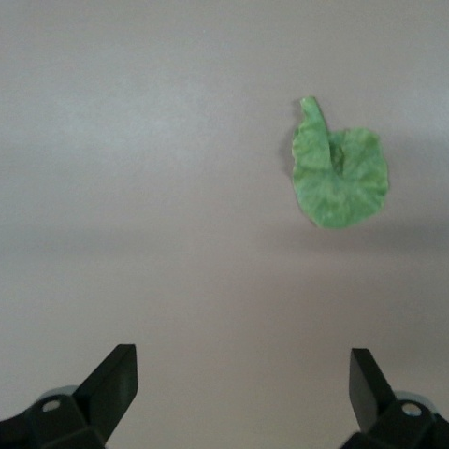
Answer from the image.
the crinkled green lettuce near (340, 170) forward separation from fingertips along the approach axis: 25.3 cm
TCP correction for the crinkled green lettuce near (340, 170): right by 9.2 cm, then up by 10.5 cm
